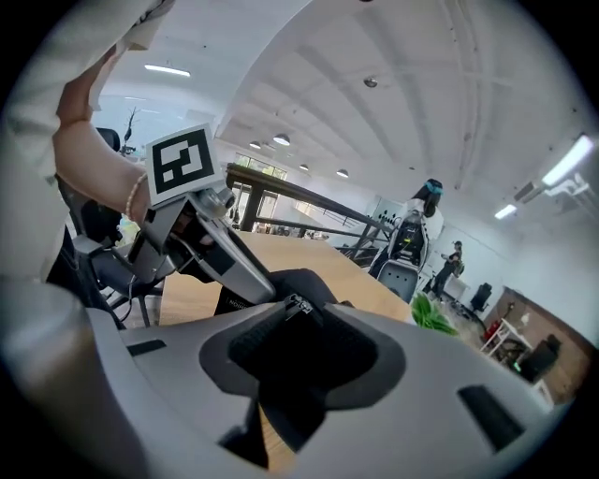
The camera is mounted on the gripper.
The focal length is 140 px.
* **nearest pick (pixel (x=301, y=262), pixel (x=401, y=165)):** pixel (x=301, y=262)
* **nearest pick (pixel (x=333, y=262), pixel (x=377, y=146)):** pixel (x=333, y=262)
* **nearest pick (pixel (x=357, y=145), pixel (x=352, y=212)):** pixel (x=352, y=212)
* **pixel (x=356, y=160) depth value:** 5.72 m
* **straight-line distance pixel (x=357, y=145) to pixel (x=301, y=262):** 6.01 m
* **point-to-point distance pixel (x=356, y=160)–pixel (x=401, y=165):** 1.97 m
